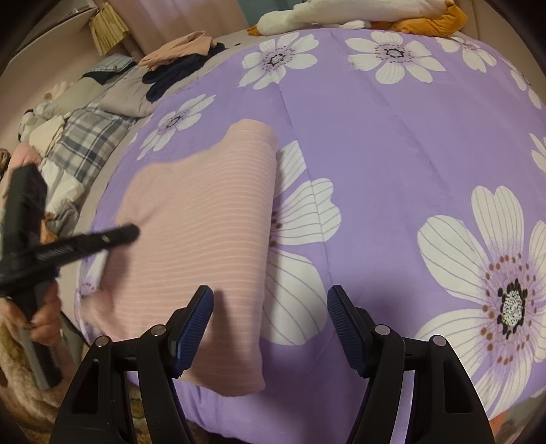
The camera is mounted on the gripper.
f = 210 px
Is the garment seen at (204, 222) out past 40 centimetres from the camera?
No.

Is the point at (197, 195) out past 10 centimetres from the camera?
Yes.

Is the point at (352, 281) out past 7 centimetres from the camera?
Yes.

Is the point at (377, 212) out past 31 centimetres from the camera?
No.

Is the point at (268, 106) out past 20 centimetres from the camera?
Yes.

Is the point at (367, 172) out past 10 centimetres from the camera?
Yes.

